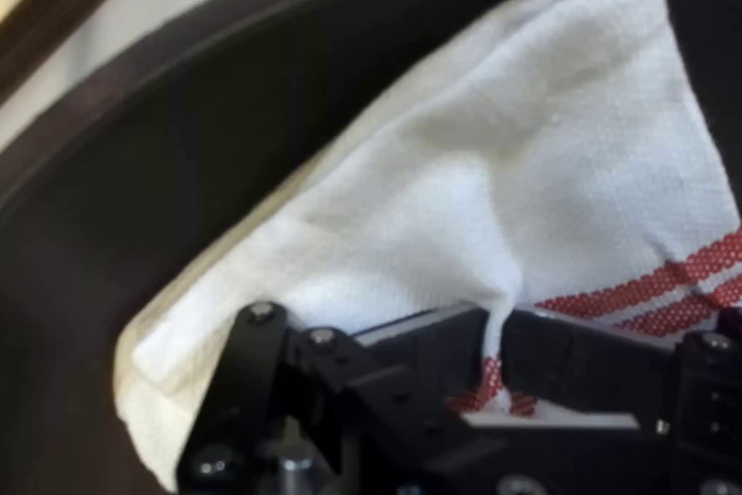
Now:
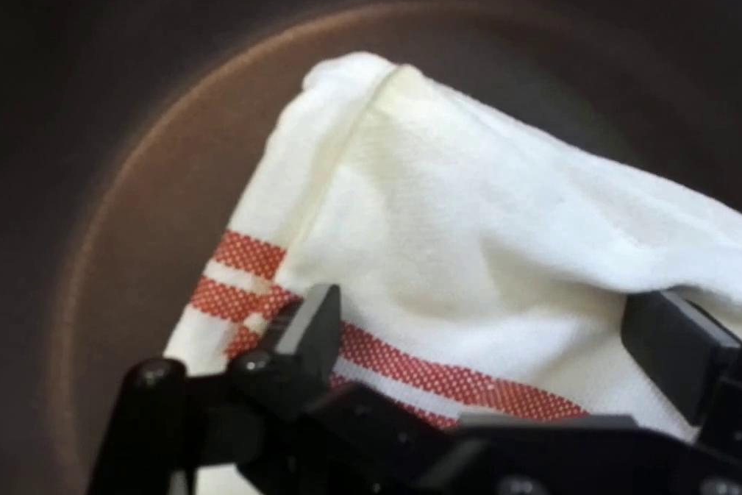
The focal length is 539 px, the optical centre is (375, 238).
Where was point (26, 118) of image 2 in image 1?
[32, 341]
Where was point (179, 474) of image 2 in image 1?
on the gripper
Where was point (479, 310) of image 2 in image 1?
hidden
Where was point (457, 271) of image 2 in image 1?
hidden
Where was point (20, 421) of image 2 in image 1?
out of view
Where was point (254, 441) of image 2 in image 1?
on the gripper
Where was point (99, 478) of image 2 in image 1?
on the gripper
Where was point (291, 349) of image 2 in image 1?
on the gripper
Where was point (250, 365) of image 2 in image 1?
on the gripper
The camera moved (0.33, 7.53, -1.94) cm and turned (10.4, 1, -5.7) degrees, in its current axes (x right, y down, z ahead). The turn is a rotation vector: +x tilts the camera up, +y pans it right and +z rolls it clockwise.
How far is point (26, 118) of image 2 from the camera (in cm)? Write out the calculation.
In image 1: (32, 341)
Lens distortion: small
Corrected for the turn = (32, 341) rotated by (-10.4, -1, 5.7) degrees = (-12, 411)
Shift in y = 411 - 118 = 293 px
Pixels from centre = 411 - 238 = 173 px
Depth = (focal length * move down - pixels from centre * move ahead) / shift = (539 * 7.53 - 173 * (-1.94)) / 293 = (4058.67 - (-335.62)) / 293 = 4394.29 / 293 = 15.0 cm
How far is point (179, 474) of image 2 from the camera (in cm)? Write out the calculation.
In image 1: it moves with the camera, so can't triangulate
Estimated depth ≈ 8.5 cm
